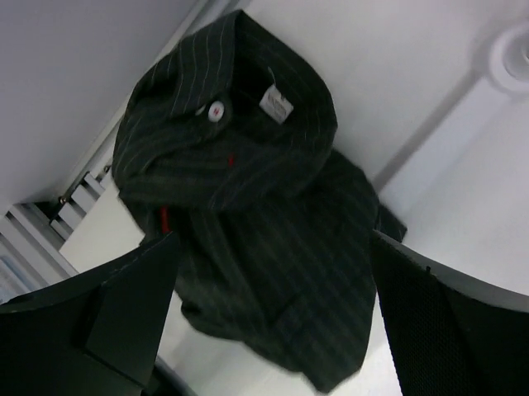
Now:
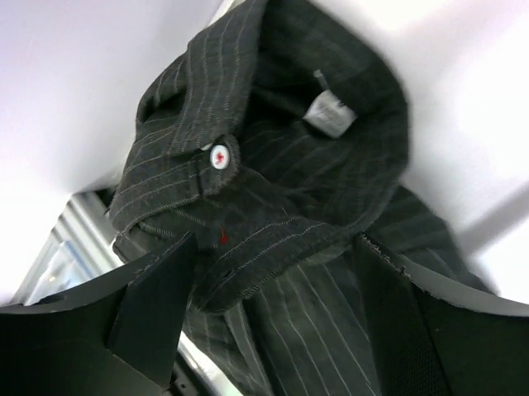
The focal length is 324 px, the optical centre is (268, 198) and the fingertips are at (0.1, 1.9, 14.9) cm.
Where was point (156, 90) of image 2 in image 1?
[152, 75]
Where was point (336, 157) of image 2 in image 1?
[285, 130]
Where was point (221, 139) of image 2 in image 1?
[217, 97]
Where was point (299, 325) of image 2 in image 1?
[272, 246]
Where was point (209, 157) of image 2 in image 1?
[207, 113]
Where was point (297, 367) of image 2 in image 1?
[272, 279]
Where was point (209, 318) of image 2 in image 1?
[195, 259]
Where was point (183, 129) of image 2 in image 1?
[180, 98]
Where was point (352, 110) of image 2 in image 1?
[290, 102]
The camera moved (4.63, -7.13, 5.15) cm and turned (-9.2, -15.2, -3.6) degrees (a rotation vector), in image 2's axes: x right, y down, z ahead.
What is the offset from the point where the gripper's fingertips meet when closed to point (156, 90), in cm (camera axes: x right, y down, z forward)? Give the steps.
Match in image 1: (152, 75)
Lens distortion: small
Corrected for the turn = (152, 75) rotated by (9.2, 15.2, 3.6) degrees = (247, 15)
Shift in x = 247 - 156 = 91 px
Pixels from centre = 247 - 268 = -21 px
Depth = (focal length * move right - pixels from centre * move ahead) / shift = (324 * 4.63 - (-21) * 5.15) / 91 = (1500.12 - (-108.15)) / 91 = 1608.27 / 91 = 17.7 cm
Right of the camera = (x - centre x) * depth / focal length = (156 - 268) * 17.7 / 324 = -6.1 cm
Down from the camera = (y - centre y) * depth / focal length = (90 - 198) * 17.7 / 324 = -5.9 cm
From the fingertips = (right, down, depth) - fingertips = (-6.1, -5.9, 17.7) - (0.1, 1.9, 14.9) = (-6.2, -7.8, 2.8) cm
Between the fingers? no
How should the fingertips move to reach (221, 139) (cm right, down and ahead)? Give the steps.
Match in image 1: (217, 97)
Lens distortion: small
Corrected for the turn = (217, 97) rotated by (9.2, 15.2, 3.6) degrees = (312, 36)
Shift in y = 36 - 139 = -103 px
Pixels from centre = 36 - 198 = -162 px
Depth = (focal length * move down - pixels from centre * move ahead) / shift = (324 * (-7.13) - (-162) * 5.15) / (-103) = (-2310.12 - (-834.3)) / (-103) = -1475.82 / (-103) = 14.3 cm
Right of the camera = (x - centre x) * depth / focal length = (221 - 268) * 14.3 / 324 = -2.1 cm
Down from the camera = (y - centre y) * depth / focal length = (139 - 198) * 14.3 / 324 = -2.6 cm
From the fingertips = (right, down, depth) - fingertips = (-2.1, -2.6, 14.3) - (0.1, 1.9, 14.9) = (-2.2, -4.5, -0.6) cm
Between the fingers? no
